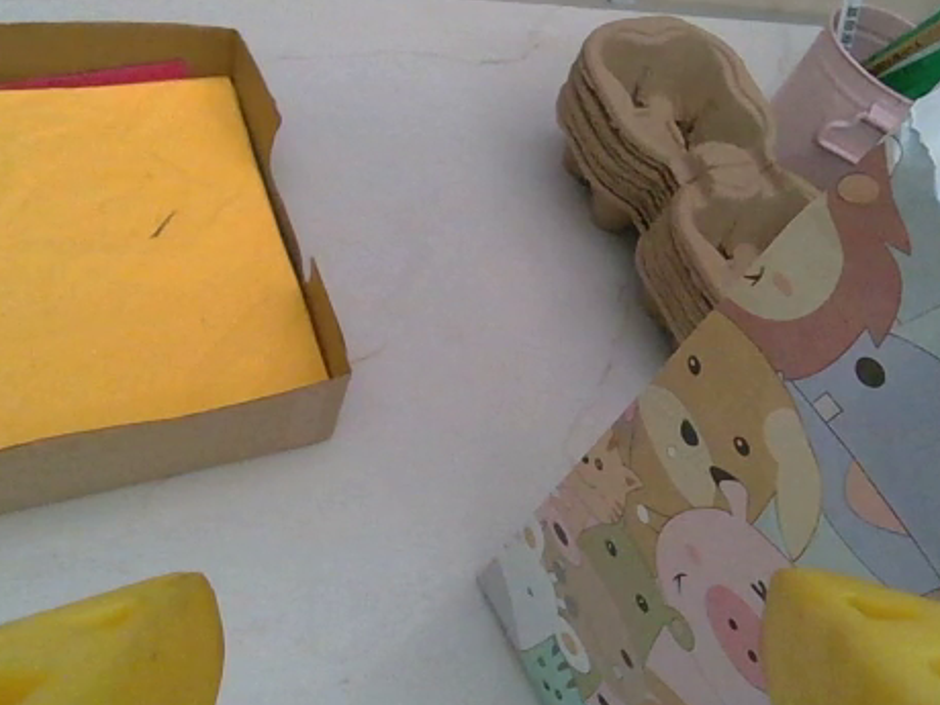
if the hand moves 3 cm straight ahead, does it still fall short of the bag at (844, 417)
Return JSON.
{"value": true}
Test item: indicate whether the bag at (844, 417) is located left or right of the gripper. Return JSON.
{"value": "right"}
